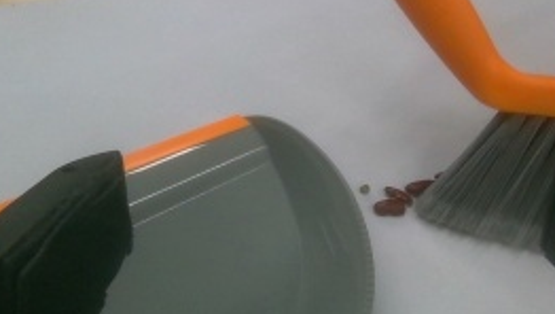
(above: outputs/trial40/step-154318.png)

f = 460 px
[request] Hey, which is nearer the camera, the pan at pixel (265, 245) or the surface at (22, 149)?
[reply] the pan at pixel (265, 245)
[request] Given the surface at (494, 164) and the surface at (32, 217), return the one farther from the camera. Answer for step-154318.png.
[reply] the surface at (494, 164)
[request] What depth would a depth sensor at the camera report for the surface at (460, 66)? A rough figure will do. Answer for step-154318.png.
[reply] 192 mm
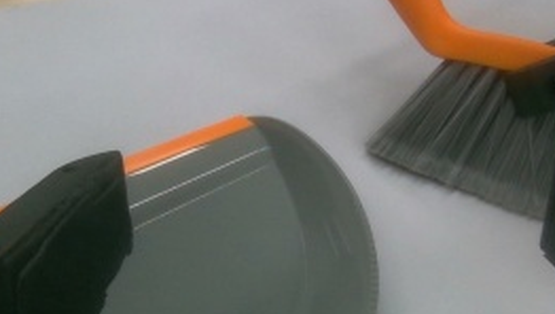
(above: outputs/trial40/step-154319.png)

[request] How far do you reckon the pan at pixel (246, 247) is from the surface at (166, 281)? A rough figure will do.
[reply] 35 mm
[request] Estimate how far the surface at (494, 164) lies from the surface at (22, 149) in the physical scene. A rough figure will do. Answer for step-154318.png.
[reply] 231 mm
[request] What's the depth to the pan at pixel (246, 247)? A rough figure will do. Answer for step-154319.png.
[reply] 198 mm
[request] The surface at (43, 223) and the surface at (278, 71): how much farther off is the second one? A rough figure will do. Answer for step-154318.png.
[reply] 225 mm
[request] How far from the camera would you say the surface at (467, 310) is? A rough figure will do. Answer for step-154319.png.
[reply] 186 mm
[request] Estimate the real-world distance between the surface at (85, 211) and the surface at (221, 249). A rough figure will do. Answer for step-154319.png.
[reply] 123 mm
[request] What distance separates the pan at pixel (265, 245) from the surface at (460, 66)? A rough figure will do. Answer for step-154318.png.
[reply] 113 mm
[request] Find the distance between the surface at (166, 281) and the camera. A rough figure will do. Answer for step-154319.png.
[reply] 184 mm
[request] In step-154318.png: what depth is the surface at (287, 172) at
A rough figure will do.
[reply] 221 mm
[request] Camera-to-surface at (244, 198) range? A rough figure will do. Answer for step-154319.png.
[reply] 215 mm
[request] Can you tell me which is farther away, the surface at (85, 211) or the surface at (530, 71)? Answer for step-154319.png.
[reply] the surface at (530, 71)
